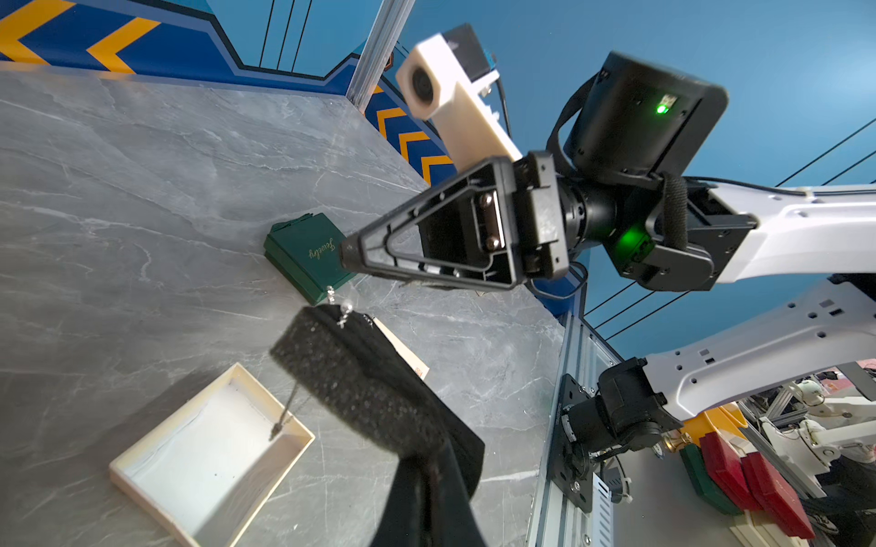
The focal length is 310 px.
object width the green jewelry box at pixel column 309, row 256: 10 cm.
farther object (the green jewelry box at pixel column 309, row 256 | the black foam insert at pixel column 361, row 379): The green jewelry box.
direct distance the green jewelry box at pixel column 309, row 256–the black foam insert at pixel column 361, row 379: 29 cm.
